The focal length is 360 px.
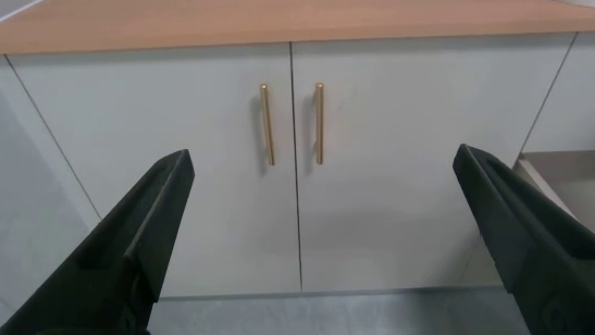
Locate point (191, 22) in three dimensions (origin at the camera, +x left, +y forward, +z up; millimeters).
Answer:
(159, 536, 219)

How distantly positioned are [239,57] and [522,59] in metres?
0.421

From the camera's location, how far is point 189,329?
0.995 metres

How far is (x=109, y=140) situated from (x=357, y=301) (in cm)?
79.6

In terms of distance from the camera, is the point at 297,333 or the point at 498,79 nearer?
the point at 498,79

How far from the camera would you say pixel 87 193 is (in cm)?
68.1

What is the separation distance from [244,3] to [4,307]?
62.4 centimetres

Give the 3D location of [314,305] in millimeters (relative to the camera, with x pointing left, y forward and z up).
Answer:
(-52, 1034, -407)

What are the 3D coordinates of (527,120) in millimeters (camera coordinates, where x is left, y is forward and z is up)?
(-394, 599, 81)

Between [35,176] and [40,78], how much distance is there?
7.15 inches

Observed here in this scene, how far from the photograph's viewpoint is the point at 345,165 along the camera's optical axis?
653 mm

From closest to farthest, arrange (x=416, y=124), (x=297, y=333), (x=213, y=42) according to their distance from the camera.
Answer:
(x=213, y=42) → (x=416, y=124) → (x=297, y=333)

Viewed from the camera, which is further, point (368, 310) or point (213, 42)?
point (368, 310)

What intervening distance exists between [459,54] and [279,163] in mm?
340

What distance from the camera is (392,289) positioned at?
3.456ft

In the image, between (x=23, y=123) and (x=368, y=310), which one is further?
(x=368, y=310)

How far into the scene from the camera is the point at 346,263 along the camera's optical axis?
2.832 ft

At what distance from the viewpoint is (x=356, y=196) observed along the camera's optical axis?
706 mm

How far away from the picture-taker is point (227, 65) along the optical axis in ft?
1.703

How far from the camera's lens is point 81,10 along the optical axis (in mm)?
604

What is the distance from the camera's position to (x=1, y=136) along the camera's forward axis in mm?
540

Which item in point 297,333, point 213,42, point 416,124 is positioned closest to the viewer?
point 213,42

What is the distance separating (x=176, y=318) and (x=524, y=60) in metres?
1.045
